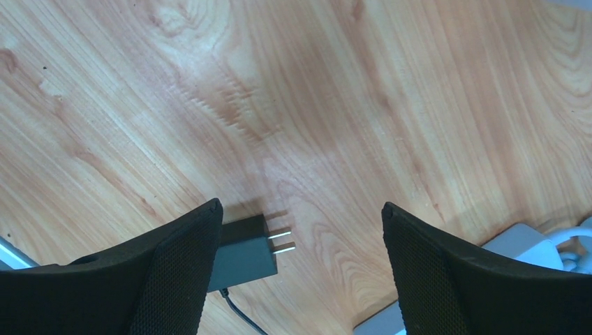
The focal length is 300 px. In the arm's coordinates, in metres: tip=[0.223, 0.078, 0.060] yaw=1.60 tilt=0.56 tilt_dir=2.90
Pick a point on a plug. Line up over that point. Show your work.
Plug: at (245, 263)
Where the gripper would land: (288, 171)
Offset right in the image ≈ -0.030 m
Offset up in the image ≈ -0.051 m
Image right, in the arm's axes = (cos(yaw), sin(yaw)) = (cos(1.60), sin(1.60)) = (-0.029, 1.000)
Image up, in the arm's axes = (-sin(yaw), cos(yaw)) = (-1.000, -0.029)
Move = offset right × image right + offset up × image up = -0.030 × (-0.029, 1.000) + (-0.051) × (-1.000, -0.029) = (0.052, -0.029) m
Goal = tip + move = (0.223, 0.078) + (0.052, -0.029) = (0.275, 0.049) m
Distance to move = √(0.052² + (-0.029)²) = 0.060 m
Lined up before the move (within 0.02 m)? 0.060 ≥ 0.02, so no
